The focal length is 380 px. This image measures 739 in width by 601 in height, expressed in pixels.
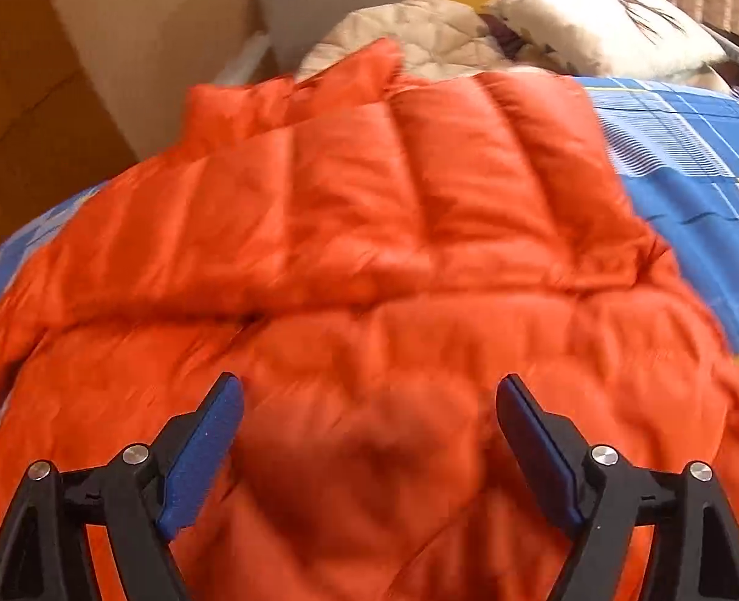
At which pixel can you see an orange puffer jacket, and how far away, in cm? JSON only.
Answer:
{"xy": [402, 270], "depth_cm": 16.0}

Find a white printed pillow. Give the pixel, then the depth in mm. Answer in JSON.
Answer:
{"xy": [614, 27], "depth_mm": 445}

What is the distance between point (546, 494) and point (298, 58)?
3.339 ft

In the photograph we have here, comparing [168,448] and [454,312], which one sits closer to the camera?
[168,448]

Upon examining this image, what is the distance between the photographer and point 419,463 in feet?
0.397

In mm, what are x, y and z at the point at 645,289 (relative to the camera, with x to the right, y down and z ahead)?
(126, -4, 138)

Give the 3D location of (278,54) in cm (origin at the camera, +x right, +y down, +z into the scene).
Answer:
(-23.8, -63.4, 80.1)

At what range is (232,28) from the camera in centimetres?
101.8

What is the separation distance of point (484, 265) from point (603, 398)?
75 mm

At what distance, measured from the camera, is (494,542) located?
100mm

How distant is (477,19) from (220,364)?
869 mm

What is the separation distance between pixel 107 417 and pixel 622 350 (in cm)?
24.6

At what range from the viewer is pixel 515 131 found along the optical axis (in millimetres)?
183

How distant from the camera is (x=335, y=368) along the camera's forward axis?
0.501 ft

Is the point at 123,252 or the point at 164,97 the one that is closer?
the point at 123,252

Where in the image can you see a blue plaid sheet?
(736, 216)

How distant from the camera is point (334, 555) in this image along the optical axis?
10.6 centimetres

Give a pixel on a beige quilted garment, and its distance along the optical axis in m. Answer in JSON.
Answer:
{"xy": [414, 33], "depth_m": 0.635}

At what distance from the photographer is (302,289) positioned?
169mm

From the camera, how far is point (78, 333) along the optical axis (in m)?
0.201

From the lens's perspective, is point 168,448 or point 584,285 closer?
point 168,448
